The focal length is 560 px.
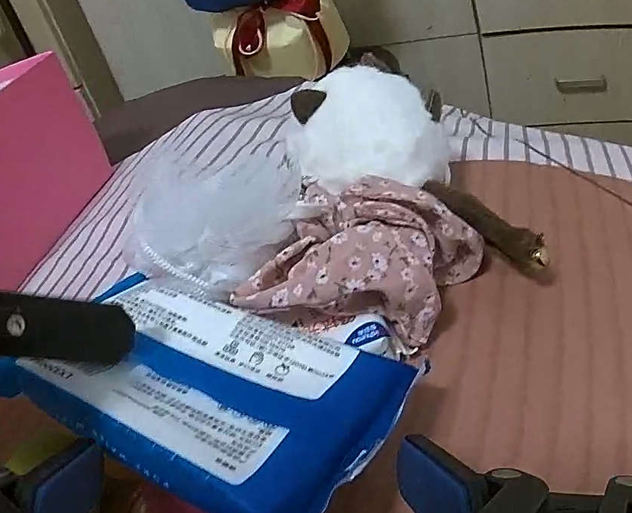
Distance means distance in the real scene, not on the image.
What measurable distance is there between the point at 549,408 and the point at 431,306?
0.055 m

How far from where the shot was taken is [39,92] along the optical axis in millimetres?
333

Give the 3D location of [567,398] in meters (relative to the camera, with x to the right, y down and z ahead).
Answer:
(0.089, 0.047, 0.179)

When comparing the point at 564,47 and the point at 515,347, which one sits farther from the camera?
the point at 564,47

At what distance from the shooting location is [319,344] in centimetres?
15.5

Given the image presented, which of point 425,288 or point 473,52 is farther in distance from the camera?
point 473,52

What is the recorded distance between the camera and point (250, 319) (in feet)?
0.575

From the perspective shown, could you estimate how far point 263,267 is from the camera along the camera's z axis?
20.2 centimetres

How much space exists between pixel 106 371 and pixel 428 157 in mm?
160

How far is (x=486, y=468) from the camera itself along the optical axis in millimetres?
166

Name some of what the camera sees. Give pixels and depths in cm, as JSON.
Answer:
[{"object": "pink-brown bed cover", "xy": [581, 359], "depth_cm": 19.0}, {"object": "white plush cat", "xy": [366, 133], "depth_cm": 23.8}]

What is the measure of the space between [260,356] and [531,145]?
230mm

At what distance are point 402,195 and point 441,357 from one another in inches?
2.47

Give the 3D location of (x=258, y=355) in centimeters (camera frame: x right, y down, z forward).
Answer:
(-1.6, 2.8, 15.6)

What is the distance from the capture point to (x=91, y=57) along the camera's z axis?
3.874ft

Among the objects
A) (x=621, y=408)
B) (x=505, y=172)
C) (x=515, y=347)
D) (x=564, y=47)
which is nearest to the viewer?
(x=621, y=408)

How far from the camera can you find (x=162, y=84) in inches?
40.74

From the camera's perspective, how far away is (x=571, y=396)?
0.179 meters
